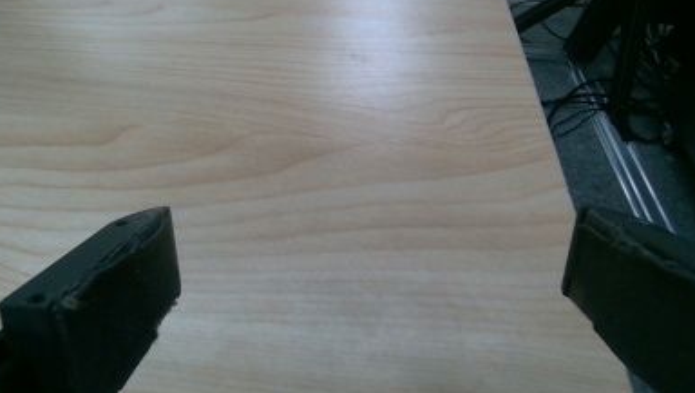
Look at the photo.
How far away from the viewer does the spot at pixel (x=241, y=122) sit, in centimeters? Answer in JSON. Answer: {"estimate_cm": 18.4}
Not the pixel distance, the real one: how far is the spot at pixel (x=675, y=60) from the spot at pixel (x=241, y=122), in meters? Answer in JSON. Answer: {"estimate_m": 1.365}
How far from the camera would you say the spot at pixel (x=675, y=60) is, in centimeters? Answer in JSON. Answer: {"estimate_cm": 110.0}
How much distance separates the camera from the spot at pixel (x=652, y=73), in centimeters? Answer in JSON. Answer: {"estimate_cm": 116.7}
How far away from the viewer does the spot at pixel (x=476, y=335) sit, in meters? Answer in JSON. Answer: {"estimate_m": 0.137}
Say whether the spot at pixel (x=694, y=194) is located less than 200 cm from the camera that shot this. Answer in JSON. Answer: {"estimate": true}
